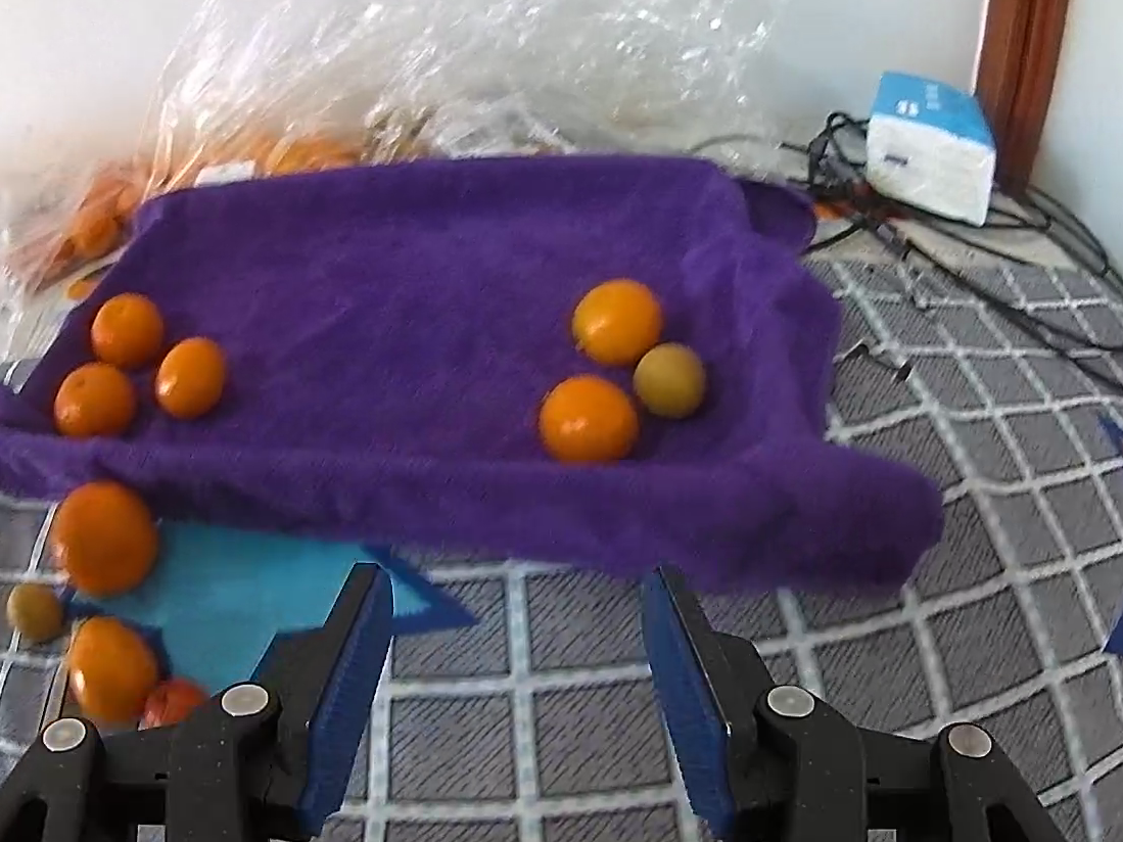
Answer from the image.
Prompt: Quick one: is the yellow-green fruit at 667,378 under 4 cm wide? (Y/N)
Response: Y

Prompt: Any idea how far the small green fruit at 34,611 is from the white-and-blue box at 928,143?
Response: 52.0 cm

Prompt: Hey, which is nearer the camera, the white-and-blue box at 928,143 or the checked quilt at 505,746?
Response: the checked quilt

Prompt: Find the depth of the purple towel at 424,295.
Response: 29.4 cm

